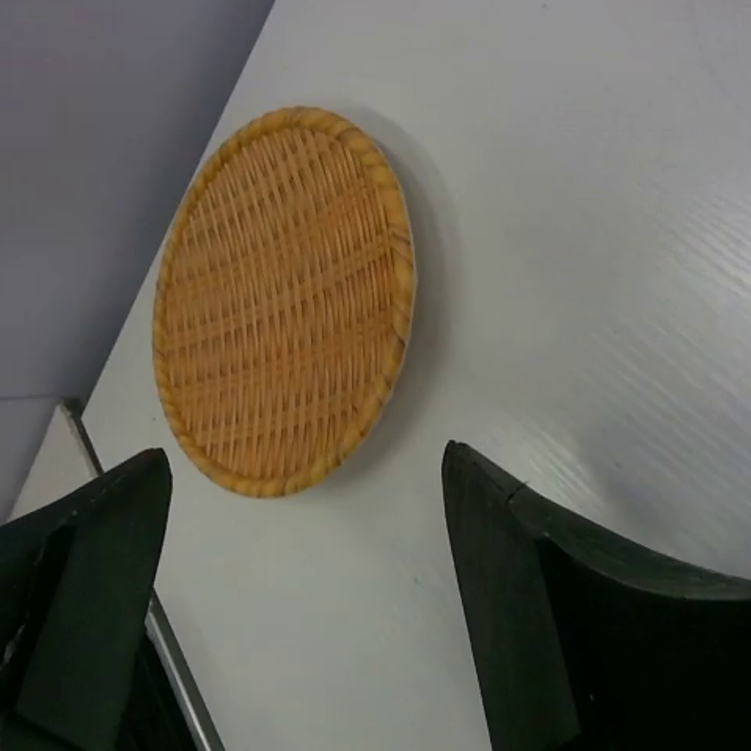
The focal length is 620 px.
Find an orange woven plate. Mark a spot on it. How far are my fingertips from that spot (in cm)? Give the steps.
Where the fingertips would meet: pixel (306, 458), depth ~ 14.9 cm
Orange woven plate: pixel (288, 275), depth ~ 29.1 cm
Forward = object depth - fingertip depth = 29.1 - 14.9 = 14.2 cm
Right of the fingertips ~ -1.4 cm
Down from the fingertips ~ -6.7 cm
Straight-line distance = sqrt(forward**2 + right**2 + down**2) = sqrt(14.2**2 + (-1.4)**2 + (-6.7)**2) = 15.8 cm
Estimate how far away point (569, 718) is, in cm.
7.3
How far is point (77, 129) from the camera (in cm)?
34.4
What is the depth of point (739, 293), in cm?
17.0
